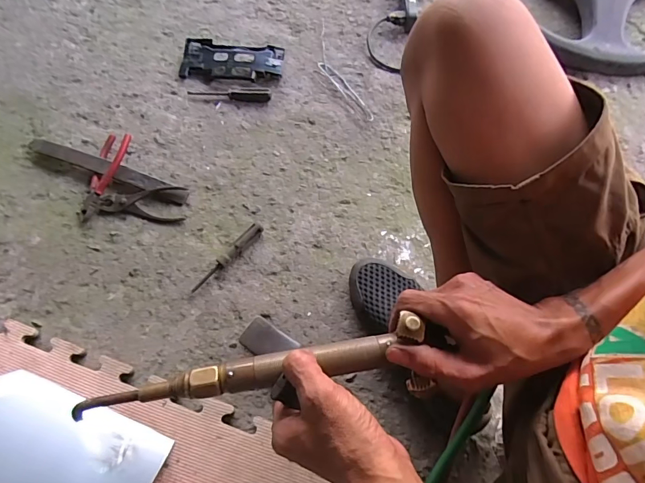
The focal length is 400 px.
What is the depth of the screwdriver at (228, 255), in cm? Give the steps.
Opposite edges: (191, 292), (261, 226)
Actual size across the line of sight ≈ 15.7 cm
Size in pixels = √((261 - 191)² + (292 - 226)²) = 96 px
Depth = focal length × actual size / size in pixels = 400 × 15.7 / 96 = 65.4 cm
